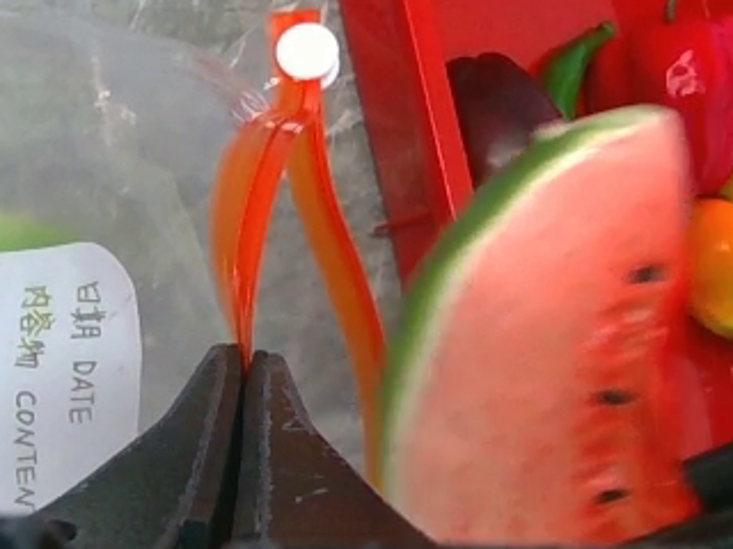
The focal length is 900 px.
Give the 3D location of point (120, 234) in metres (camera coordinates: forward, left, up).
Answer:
(0.364, 0.102, 0.017)

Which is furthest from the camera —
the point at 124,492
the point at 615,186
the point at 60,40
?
the point at 60,40

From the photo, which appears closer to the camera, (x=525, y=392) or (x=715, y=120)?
(x=525, y=392)

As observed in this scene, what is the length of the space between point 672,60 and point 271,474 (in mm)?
409

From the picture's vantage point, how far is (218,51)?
39.8 centimetres

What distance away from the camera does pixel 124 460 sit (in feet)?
0.308

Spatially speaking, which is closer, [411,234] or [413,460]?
[413,460]

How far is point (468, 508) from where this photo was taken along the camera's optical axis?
0.582 feet

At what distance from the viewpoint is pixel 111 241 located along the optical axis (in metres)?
0.361

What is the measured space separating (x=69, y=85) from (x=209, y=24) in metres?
0.072

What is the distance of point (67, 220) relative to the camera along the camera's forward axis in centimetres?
35.3

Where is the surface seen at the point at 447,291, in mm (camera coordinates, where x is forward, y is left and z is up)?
(162, -14, -3)

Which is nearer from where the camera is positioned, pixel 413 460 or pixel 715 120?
pixel 413 460

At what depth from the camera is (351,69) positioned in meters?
0.430

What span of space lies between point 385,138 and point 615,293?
25.7 cm

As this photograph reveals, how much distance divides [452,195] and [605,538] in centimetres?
19.2

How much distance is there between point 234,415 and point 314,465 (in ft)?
0.077

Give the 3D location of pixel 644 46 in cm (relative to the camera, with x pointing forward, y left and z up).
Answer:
(45.5, -13.7, 11.3)

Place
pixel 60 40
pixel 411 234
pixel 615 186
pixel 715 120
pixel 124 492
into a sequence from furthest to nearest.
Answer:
1. pixel 715 120
2. pixel 411 234
3. pixel 60 40
4. pixel 615 186
5. pixel 124 492

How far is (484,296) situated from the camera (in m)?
0.162

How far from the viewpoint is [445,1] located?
0.461 m

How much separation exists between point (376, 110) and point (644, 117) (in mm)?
264

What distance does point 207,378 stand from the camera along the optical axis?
12.7cm
